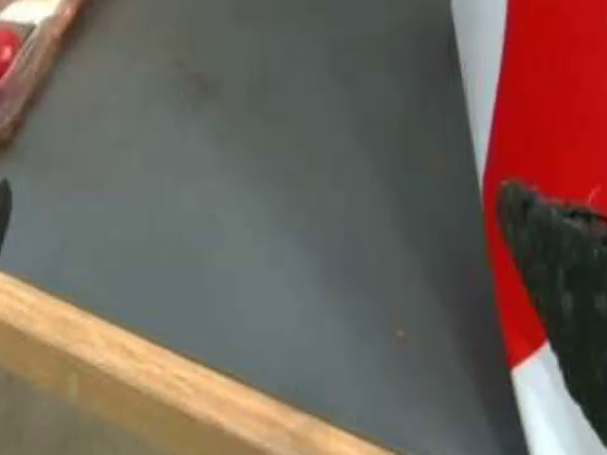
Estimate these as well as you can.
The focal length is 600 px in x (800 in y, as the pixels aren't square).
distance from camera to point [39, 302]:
20.7 centimeters
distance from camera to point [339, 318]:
23.2 centimeters
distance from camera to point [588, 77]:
15.5 centimeters
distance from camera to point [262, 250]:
24.4 centimeters
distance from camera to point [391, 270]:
25.2 centimeters
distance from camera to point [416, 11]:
39.2 centimeters
